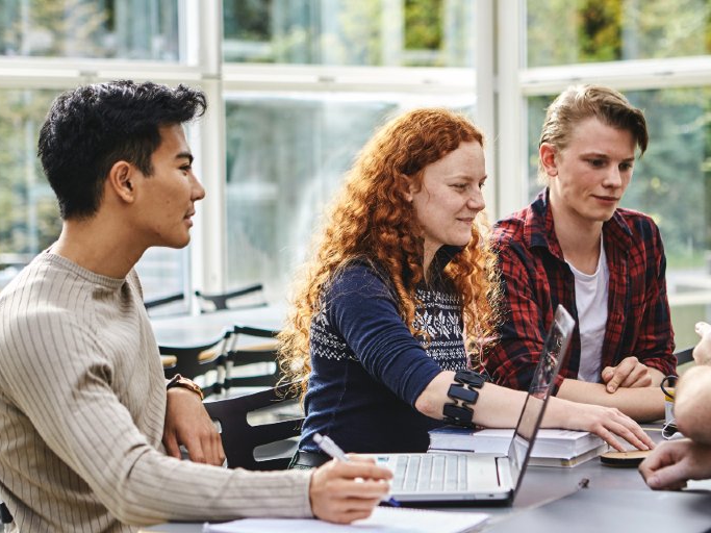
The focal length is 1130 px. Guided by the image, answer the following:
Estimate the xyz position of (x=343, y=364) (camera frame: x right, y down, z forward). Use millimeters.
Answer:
(-24, 191, 2191)

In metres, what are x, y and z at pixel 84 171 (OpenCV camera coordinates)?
(-0.42, -0.15, 1.79)

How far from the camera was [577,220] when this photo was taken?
2794 millimetres

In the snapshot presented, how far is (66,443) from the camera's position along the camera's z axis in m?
1.59

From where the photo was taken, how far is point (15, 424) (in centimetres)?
172

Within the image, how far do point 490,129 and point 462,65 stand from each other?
0.48 m

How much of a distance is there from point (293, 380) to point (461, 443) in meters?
0.65

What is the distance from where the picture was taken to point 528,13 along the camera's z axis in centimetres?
634

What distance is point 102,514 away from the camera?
178 cm

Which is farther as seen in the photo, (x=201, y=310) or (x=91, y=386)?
(x=201, y=310)

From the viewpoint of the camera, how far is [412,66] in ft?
21.2

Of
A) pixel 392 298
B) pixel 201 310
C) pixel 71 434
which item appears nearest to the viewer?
pixel 71 434

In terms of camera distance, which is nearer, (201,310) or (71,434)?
(71,434)

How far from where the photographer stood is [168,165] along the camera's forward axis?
1.82m

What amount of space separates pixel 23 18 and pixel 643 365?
423cm

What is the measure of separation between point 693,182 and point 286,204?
2.22 metres

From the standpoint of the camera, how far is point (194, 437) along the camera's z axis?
191 centimetres

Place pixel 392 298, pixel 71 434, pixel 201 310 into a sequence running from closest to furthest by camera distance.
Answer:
pixel 71 434 < pixel 392 298 < pixel 201 310

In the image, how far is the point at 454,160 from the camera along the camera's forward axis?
2.34 m

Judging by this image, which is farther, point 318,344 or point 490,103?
point 490,103

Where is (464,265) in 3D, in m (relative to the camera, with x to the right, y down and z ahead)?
(0.24, 0.00, 2.47)

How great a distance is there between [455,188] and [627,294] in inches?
27.3

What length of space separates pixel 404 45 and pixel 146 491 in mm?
5196
